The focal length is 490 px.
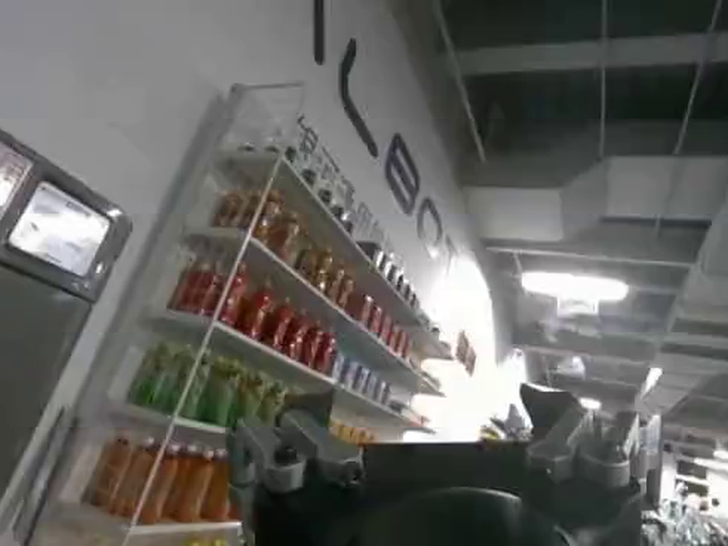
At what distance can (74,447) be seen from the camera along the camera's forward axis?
1.529 m

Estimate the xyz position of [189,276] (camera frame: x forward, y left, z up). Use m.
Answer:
(1.821, 0.622, -0.015)

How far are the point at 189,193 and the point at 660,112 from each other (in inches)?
175.45

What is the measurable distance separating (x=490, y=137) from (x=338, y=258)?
3.558 metres

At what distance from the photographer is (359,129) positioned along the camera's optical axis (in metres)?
3.117

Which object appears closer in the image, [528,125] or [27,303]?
[27,303]

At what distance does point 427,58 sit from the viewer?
4.080 m

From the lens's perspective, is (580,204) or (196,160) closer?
(196,160)

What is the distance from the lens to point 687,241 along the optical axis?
557.1 centimetres

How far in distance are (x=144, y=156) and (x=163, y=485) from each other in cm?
107.0

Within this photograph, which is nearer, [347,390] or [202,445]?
[202,445]

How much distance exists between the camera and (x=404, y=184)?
3.909 meters

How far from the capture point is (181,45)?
5.991 feet

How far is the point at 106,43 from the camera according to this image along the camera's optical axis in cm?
156.6

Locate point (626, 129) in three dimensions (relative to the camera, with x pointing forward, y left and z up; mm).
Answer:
(4652, -2599, 1417)

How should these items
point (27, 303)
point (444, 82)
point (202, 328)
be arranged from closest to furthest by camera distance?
point (27, 303) < point (202, 328) < point (444, 82)

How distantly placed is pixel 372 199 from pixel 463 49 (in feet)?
5.720

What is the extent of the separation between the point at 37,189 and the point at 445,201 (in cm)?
451.6

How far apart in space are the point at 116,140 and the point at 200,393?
86.9 centimetres

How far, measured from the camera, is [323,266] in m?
2.335

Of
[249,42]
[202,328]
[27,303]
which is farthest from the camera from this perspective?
[249,42]

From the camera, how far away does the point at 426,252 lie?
4460mm

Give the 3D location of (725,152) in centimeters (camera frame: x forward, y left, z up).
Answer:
(411.4, -324.5, 108.6)
